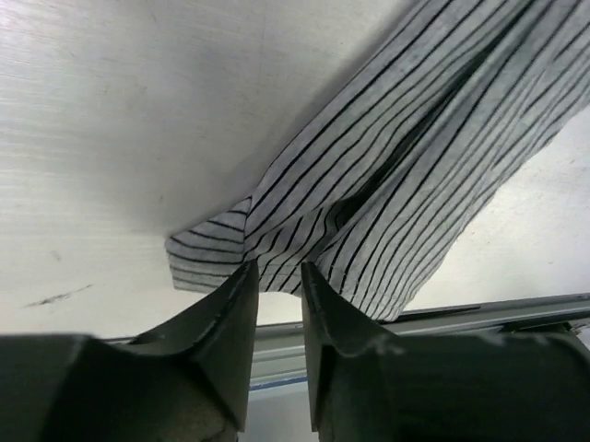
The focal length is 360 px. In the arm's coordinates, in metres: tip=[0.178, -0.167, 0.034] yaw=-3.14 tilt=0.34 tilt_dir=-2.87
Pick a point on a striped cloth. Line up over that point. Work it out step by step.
Striped cloth: at (387, 175)
Going straight down, the gripper lands at: (271, 241)
Error right in the picture ≈ 0.052 m
Error up in the picture ≈ 0.025 m
Picture right, in the arm's axes = (cos(yaw), sin(yaw)) = (cos(-3.14), sin(-3.14)) = (-1.000, -0.002)
Picture up, in the arm's axes = (-sin(yaw), cos(yaw)) = (0.002, -1.000)
Move = error right * picture right + error up * picture up = 0.052 * (-1.000, -0.002) + 0.025 * (0.002, -1.000) = (-0.052, -0.025) m
Target = tip + move = (0.178, -0.167) + (-0.052, -0.025) = (0.126, -0.192) m
Length of the move = sqrt((-0.052)^2 + (-0.025)^2) = 0.058 m
Already lined up (within 0.02 m)? 0.058 >= 0.02, so no
